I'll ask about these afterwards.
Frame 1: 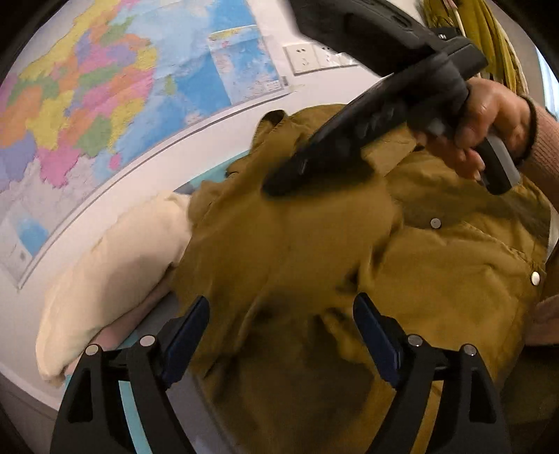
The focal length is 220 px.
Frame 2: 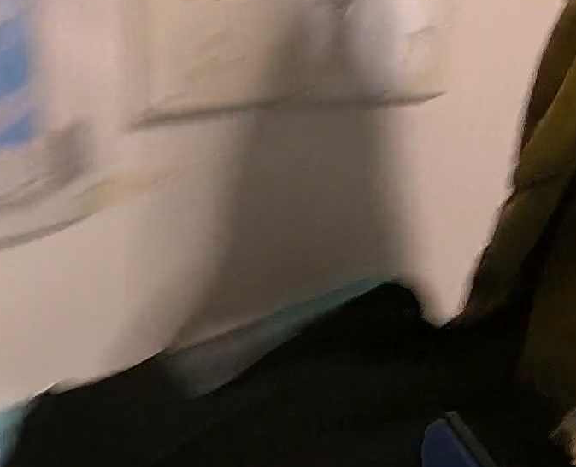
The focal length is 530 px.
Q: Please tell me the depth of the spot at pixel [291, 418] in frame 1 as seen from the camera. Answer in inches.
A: 5 in
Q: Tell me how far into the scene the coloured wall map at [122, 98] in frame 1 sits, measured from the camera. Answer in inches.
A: 11 in
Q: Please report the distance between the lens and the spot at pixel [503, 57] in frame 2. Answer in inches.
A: 19 in
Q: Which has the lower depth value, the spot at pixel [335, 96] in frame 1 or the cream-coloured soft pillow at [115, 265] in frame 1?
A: the cream-coloured soft pillow at [115, 265] in frame 1
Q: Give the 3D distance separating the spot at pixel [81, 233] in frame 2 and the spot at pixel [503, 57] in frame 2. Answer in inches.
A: 17 in
